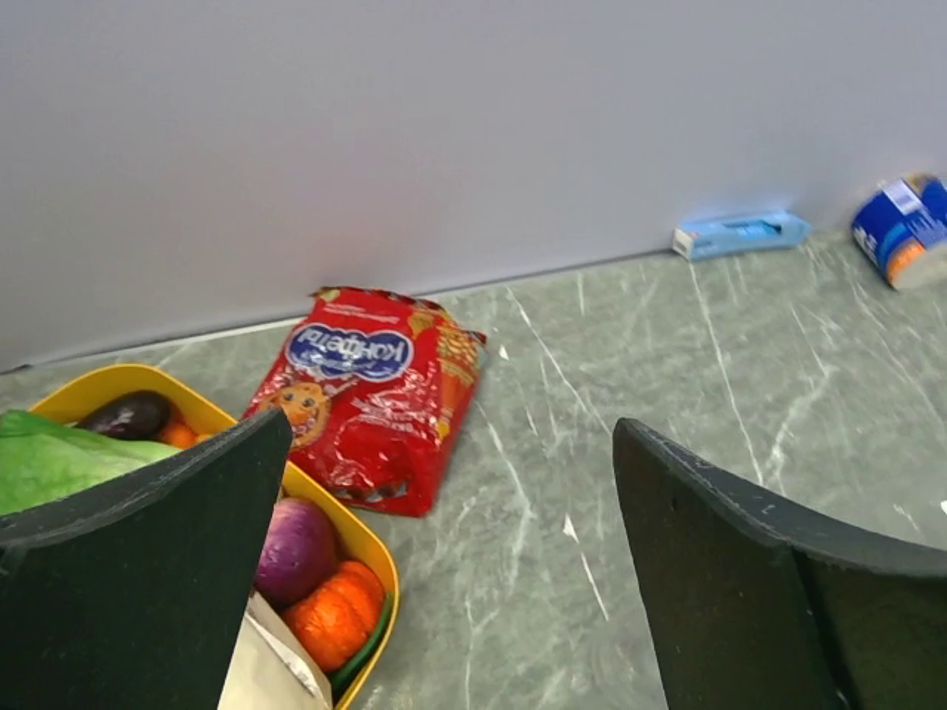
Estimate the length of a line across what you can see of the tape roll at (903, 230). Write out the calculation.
Real size ≈ 13.2 cm
Edge pixels: (898, 179), (898, 289)
Size in pixels = 289 - 179 = 110 px
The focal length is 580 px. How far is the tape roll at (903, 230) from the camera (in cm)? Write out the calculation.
Depth = focal length · real size / size in pixels = 580 · 13.2 / 110 = 69.6 cm
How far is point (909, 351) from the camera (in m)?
0.665
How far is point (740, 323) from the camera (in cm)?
67.0
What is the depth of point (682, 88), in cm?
52.0
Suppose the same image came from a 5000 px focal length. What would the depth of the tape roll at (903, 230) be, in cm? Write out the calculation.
Depth = focal length · real size / size in pixels = 5000 · 13.2 / 110 = 600.0 cm
